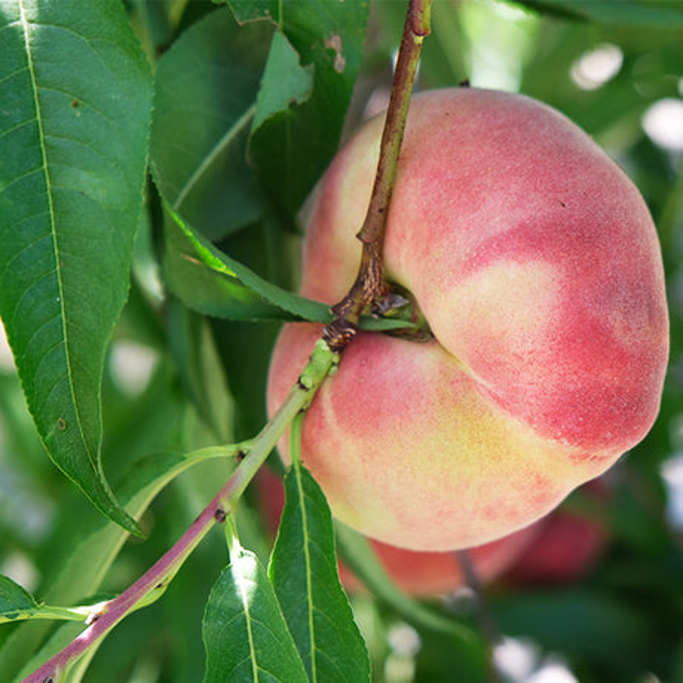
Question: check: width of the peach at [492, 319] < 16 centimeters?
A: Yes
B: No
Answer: A

